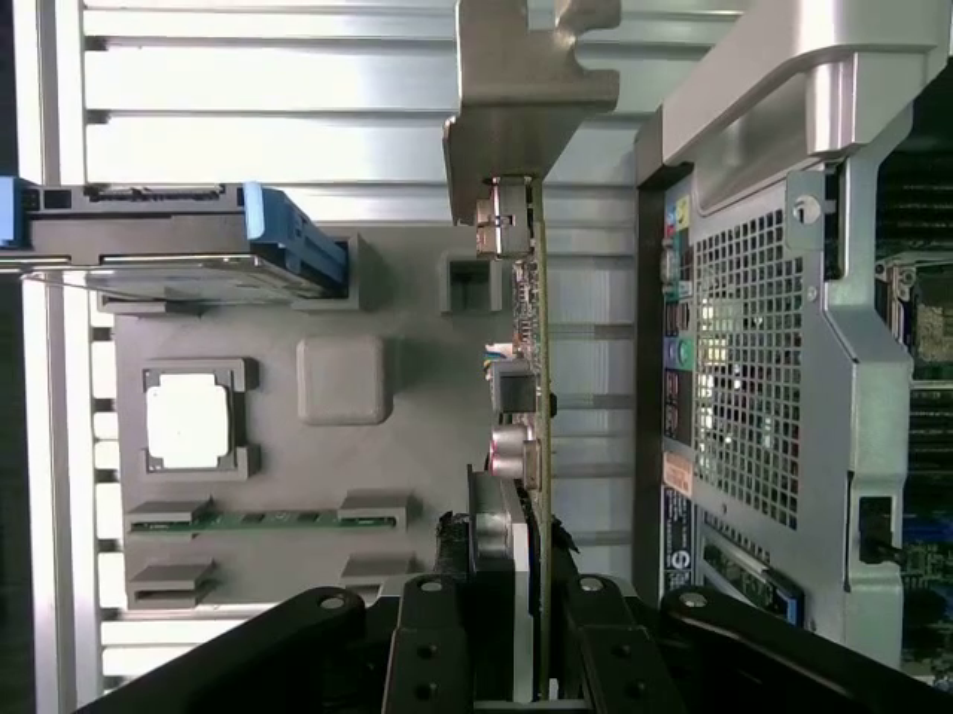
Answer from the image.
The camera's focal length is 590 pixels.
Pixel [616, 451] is 0.0 centimeters above the work surface.
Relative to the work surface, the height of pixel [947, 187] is 1.9 centimeters.
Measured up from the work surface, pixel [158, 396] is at 2.2 centimeters.
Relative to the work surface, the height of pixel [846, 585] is 16.6 centimeters.
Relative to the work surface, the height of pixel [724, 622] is 23.5 centimeters.
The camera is 33.2 centimeters above the work surface.
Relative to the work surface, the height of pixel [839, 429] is 16.2 centimeters.
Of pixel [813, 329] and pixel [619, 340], pixel [813, 329] is higher.
